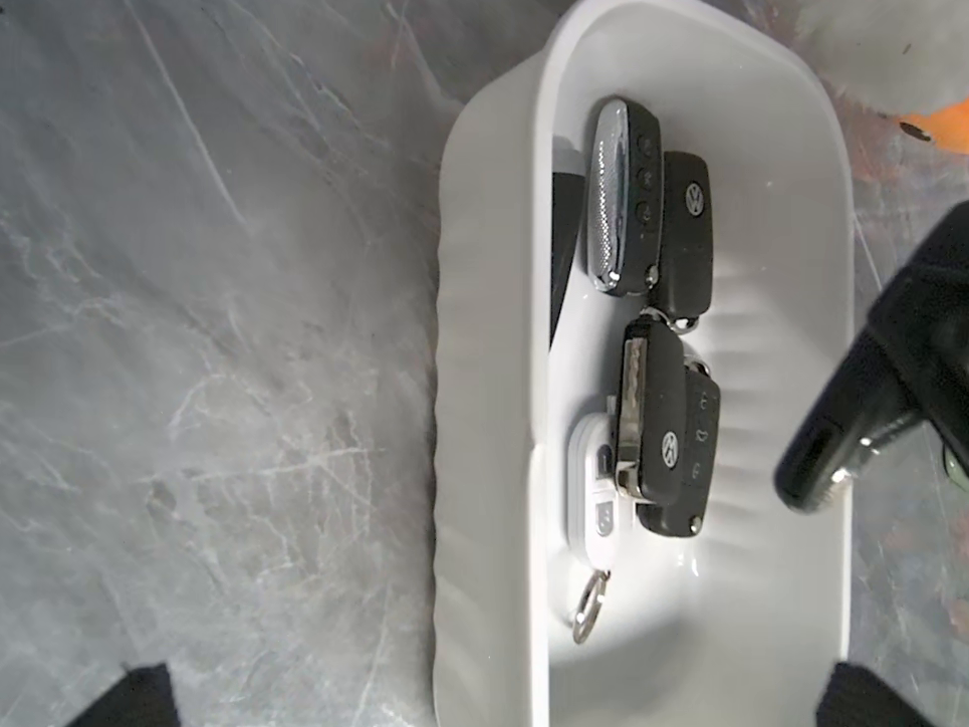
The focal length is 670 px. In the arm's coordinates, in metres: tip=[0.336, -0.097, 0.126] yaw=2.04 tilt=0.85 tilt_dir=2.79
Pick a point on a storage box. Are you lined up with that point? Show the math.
Storage box: pixel (481, 441)
Where the gripper would land if lowered straight down: (247, 543)
Error right in the image ≈ 0.049 m
Error up in the image ≈ 0.026 m
Image right, in the arm's axes = (cos(yaw), sin(yaw)) = (cos(2.04), sin(2.04)) = (-0.452, 0.892)
Image up, in the arm's axes = (-sin(yaw), cos(yaw)) = (-0.892, -0.452)
Move = error right × image right + error up × image up = 0.049 × (-0.452, 0.892) + 0.026 × (-0.892, -0.452) = (-0.045, 0.032) m
Goal = tip + move = (0.336, -0.097) + (-0.045, 0.032) = (0.291, -0.065) m
Distance to move = √((-0.045)² + 0.032²) = 0.055 m
Lined up (within 0.02 m)? 0.055 ≥ 0.02, so no
